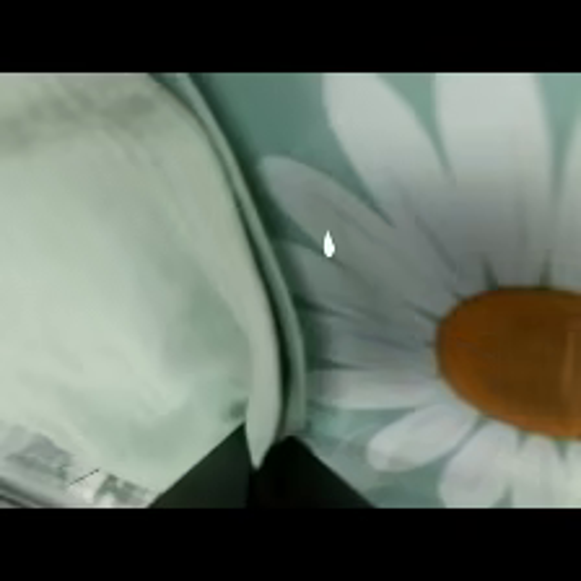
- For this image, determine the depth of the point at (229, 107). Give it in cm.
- 10.3 centimetres
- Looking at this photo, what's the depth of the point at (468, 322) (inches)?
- 4.5 inches
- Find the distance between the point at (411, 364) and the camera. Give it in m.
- 0.130 metres
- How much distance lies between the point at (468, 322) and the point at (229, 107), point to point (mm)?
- 59 millimetres
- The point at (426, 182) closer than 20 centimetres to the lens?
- yes
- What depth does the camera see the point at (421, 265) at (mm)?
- 108 millimetres
